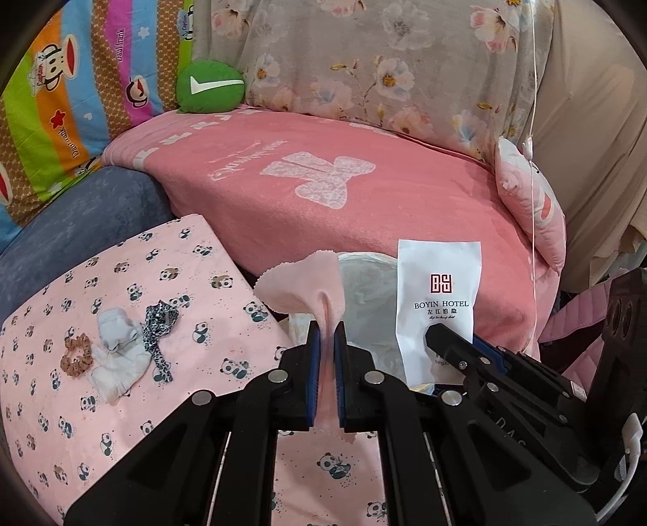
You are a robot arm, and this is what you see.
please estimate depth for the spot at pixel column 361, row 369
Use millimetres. 84
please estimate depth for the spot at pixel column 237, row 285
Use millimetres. 358
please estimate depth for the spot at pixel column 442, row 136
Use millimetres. 792
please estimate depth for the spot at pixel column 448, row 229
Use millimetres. 475
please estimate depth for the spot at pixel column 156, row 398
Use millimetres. 217
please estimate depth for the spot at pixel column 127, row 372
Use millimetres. 219
